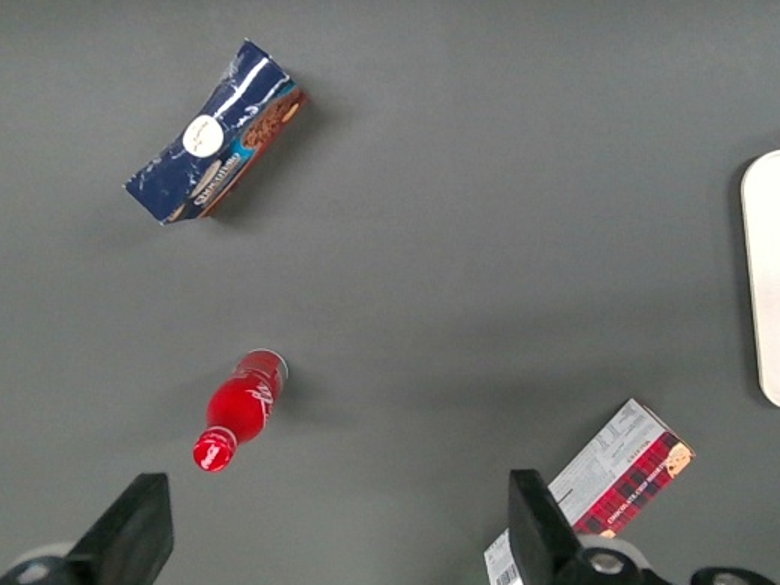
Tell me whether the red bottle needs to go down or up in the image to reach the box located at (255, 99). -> up
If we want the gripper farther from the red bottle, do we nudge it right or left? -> right
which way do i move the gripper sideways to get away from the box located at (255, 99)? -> right
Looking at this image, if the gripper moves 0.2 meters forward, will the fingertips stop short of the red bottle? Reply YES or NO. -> YES
